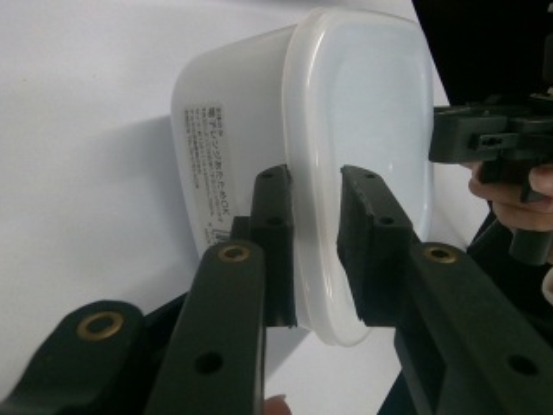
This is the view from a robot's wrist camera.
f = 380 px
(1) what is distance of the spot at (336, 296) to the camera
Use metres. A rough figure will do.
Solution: 0.13
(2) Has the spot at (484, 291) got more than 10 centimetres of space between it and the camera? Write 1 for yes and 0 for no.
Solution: 0
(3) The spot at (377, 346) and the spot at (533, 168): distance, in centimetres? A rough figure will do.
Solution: 15
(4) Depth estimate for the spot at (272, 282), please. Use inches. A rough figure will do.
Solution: 3
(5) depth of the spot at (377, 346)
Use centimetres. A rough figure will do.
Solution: 25
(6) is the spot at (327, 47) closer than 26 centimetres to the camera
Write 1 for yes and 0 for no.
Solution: 1
